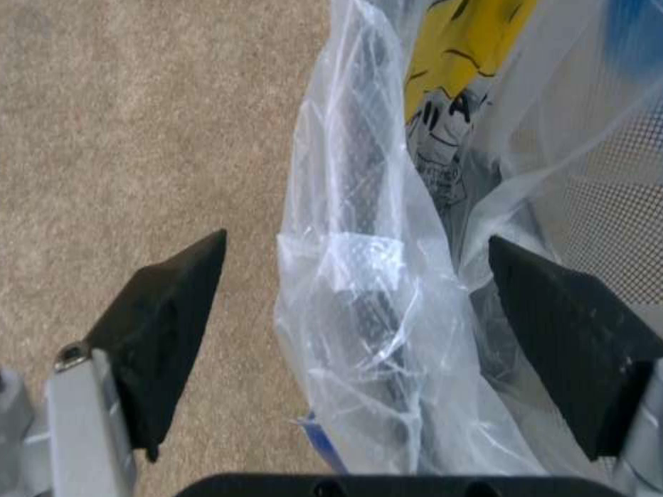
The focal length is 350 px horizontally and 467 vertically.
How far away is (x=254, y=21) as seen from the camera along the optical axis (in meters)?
0.352

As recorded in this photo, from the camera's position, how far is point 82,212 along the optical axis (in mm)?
324

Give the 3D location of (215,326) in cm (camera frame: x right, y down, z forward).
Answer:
(-10.7, 5.4, 31.8)

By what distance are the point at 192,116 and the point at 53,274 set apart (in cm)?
16.7

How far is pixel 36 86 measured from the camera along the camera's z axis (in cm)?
33.7

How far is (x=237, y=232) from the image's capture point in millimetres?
329

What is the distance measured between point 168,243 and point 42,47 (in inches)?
7.82

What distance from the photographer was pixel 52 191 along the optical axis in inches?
12.79

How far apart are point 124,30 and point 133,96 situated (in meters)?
0.054

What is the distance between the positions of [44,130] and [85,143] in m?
0.041

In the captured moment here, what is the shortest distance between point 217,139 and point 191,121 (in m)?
0.029

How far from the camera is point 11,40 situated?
34.2 cm

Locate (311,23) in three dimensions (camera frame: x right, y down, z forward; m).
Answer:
(-0.021, -0.173, 0.355)

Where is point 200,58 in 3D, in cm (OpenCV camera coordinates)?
(-13.0, -14.2, 34.6)

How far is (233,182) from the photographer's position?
333 millimetres

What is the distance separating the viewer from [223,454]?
12.06 inches

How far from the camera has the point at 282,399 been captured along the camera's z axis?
31.3 centimetres

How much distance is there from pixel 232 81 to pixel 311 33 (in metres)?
0.088
